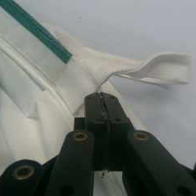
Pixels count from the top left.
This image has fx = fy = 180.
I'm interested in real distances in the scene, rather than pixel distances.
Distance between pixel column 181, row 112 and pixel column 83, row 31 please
0.148 m
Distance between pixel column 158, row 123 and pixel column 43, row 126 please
0.106 m
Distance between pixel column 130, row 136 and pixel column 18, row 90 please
0.095 m
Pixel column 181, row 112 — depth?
0.176 m
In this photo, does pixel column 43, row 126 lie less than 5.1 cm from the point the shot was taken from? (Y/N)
N
